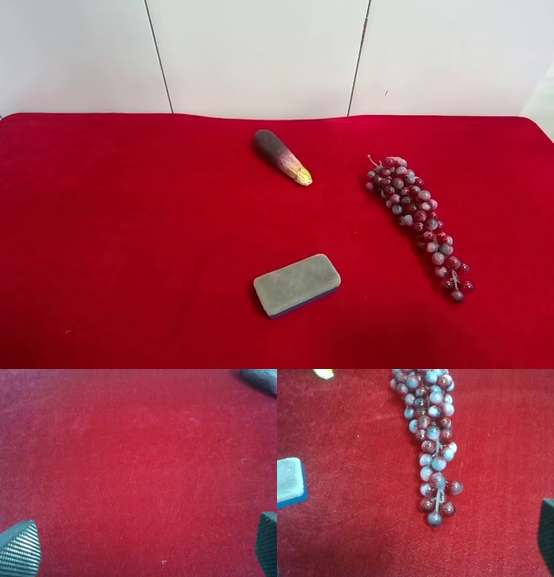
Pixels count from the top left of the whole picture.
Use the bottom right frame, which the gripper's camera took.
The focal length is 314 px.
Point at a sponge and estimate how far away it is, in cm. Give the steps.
Location: (287, 479)
Edges: (292, 457), (292, 504)
Apparent size = 504 − 457 = 47 px
True size ≈ 5.5 cm
Depth = focal length × true size ÷ apparent size = 314 × 5.5 ÷ 47 = 36.7 cm
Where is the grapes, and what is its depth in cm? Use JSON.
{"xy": [430, 427], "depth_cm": 37.0}
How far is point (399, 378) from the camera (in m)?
0.42
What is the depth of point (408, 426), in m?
0.42
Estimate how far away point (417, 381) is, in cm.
39.7
